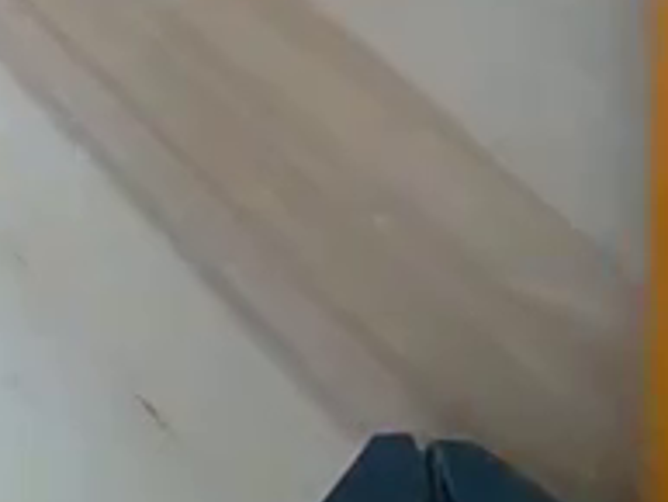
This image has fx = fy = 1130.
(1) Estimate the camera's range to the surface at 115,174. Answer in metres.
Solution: 0.125 m.
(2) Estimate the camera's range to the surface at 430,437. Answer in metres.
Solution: 0.100 m.
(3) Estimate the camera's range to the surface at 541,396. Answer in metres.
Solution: 0.093 m.
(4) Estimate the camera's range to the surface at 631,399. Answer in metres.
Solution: 0.088 m.
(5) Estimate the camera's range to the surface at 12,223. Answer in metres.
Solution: 0.138 m.
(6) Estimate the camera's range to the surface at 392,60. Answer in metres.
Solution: 0.098 m.
